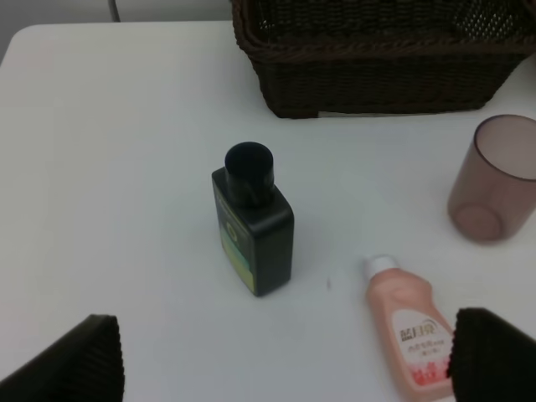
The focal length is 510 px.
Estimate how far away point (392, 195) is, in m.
0.495
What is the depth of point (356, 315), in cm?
42.2
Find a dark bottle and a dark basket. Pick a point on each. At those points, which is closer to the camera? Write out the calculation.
Dark bottle: pixel (255, 227), depth ≈ 34.8 cm
Dark basket: pixel (377, 75), depth ≈ 50.4 cm
Comparison: 34.8 < 50.4
Closer to the camera: dark bottle
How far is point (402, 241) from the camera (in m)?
0.464
